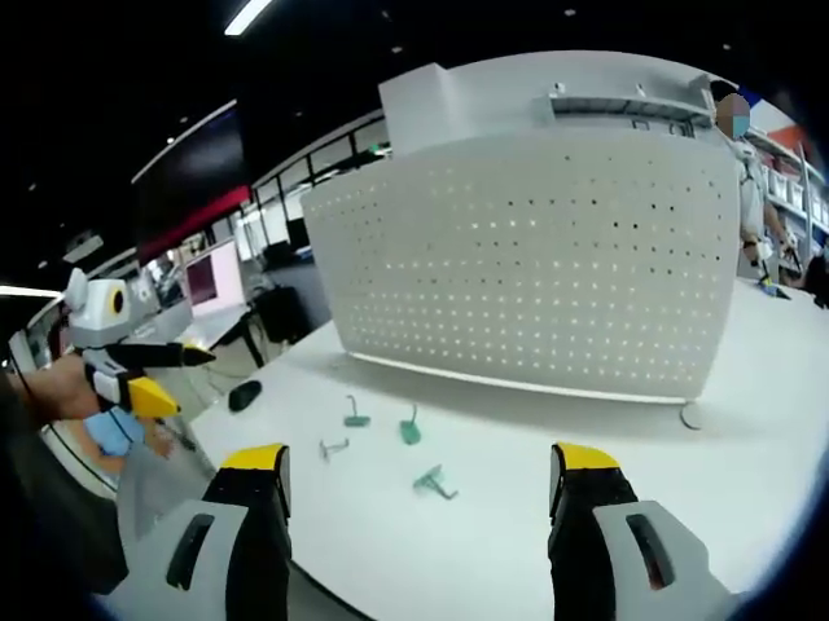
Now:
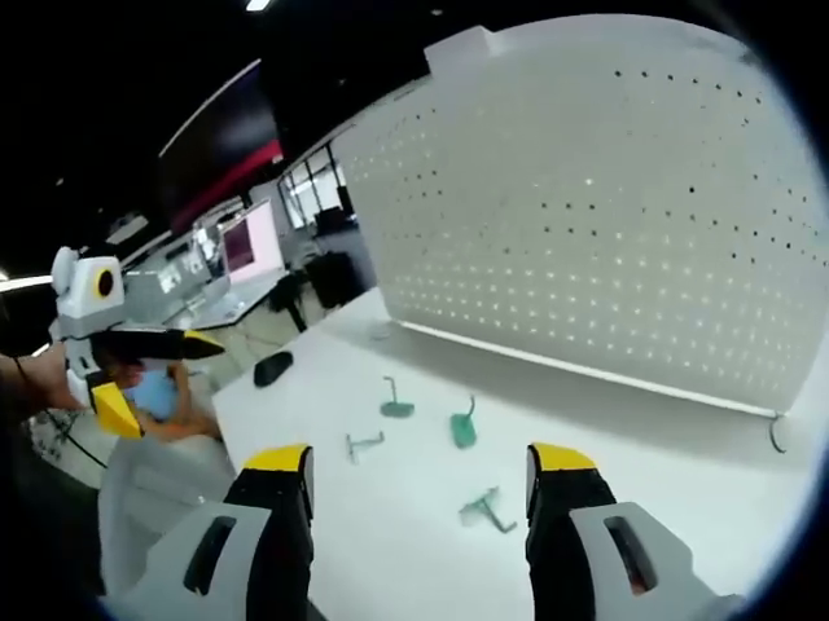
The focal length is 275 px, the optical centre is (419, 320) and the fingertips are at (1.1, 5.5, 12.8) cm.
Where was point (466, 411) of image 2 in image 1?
[411, 416]
